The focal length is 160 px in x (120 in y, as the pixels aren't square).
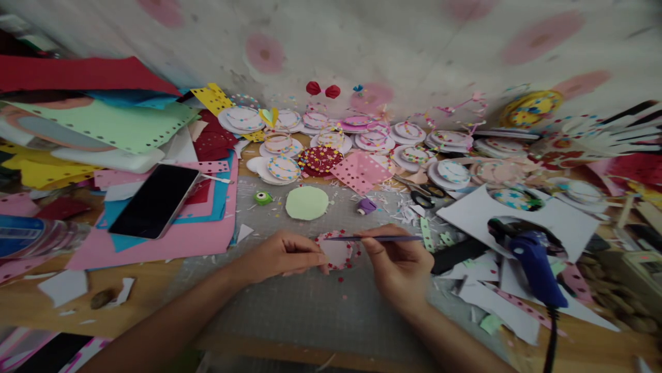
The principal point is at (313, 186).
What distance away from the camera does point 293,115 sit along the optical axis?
1.329 ft

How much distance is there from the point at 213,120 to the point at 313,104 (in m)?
0.24

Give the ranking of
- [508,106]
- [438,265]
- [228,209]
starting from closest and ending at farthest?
[438,265]
[228,209]
[508,106]

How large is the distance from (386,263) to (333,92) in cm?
40.3

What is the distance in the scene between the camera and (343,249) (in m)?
0.26

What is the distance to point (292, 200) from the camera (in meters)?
0.30

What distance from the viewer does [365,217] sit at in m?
0.30

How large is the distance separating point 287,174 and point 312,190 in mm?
62

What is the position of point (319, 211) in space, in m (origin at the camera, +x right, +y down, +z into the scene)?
(0.010, 0.059, 0.292)

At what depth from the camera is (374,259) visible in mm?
179

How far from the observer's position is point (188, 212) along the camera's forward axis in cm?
29.5

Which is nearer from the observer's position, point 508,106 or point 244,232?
point 244,232

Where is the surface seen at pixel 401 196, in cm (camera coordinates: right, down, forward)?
(17.2, 2.7, 32.3)

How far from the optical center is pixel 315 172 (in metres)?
0.34

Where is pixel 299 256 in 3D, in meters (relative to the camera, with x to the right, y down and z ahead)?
(-0.015, 0.101, 0.179)

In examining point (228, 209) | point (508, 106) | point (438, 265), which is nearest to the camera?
point (438, 265)

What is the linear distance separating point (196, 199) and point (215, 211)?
0.185 feet

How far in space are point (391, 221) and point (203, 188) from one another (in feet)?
1.20

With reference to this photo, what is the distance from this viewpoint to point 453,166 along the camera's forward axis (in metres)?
0.33

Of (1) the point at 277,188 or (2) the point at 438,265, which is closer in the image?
(2) the point at 438,265

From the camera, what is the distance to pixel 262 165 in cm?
31.9

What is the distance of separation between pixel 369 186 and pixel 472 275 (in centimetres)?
23.1

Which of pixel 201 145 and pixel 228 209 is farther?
pixel 201 145
